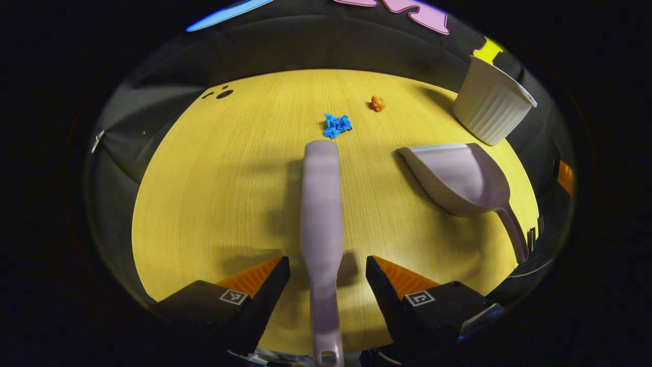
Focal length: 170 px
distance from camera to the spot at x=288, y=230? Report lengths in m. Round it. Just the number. 0.17
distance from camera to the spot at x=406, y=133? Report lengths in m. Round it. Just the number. 0.25
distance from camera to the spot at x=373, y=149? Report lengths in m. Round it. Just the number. 0.23
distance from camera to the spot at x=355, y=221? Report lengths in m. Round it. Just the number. 0.18
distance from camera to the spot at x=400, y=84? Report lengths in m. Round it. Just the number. 0.36
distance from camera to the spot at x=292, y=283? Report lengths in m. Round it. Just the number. 0.14
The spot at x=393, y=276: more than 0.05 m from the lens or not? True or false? true
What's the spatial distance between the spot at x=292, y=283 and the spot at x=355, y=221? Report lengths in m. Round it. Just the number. 0.10
